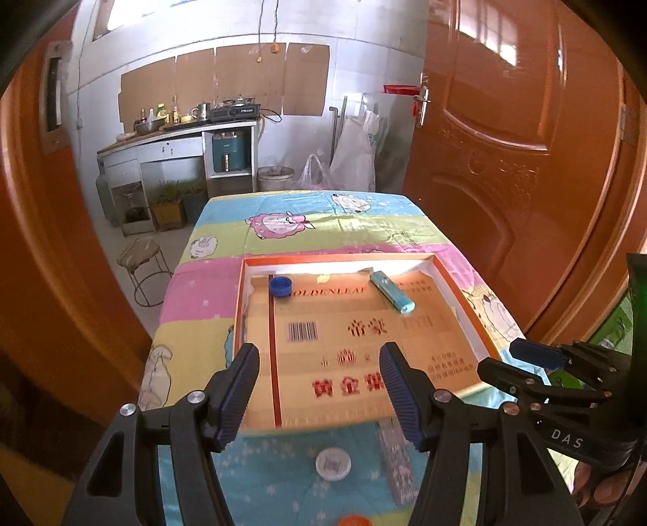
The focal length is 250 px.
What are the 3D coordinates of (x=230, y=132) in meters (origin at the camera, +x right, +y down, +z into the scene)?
(-0.607, -1.004, 1.364)

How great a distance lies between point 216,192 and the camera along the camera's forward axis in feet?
5.20

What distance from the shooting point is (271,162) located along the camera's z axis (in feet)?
6.11

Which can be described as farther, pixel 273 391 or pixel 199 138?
pixel 199 138

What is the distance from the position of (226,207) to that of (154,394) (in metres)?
0.44

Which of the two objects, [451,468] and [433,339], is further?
[433,339]

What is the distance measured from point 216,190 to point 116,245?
37.59 inches

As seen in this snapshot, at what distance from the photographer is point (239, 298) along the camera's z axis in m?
0.28

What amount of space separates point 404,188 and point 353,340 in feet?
3.31

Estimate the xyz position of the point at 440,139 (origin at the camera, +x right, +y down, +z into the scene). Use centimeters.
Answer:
(45.4, -54.4, 75.0)

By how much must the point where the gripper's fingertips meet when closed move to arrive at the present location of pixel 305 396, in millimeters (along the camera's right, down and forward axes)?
(-15, 78, 99)

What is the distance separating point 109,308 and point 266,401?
0.608 ft

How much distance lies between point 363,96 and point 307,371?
7.218 feet

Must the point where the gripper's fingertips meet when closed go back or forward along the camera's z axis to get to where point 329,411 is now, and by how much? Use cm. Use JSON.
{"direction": "forward", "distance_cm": 9.0}

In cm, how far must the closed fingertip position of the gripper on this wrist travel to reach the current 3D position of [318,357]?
13.7

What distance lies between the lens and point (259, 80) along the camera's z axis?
1413mm

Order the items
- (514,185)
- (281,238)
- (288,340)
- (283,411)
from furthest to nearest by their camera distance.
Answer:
1. (514,185)
2. (281,238)
3. (288,340)
4. (283,411)

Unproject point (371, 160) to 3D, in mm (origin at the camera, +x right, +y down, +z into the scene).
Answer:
(292, -725, 1319)

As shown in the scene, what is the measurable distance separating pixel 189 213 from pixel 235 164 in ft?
1.64

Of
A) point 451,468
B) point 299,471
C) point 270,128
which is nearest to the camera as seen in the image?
point 451,468

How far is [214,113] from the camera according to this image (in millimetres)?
1153

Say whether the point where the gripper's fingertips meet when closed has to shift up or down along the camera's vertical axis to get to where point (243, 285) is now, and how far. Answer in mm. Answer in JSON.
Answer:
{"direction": "up", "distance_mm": 31}

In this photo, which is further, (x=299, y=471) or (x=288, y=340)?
(x=288, y=340)

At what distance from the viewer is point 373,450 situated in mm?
191

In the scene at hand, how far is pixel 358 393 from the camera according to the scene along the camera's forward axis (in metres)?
0.23

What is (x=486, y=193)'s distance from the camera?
60.3 cm

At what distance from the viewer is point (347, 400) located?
9.04 inches
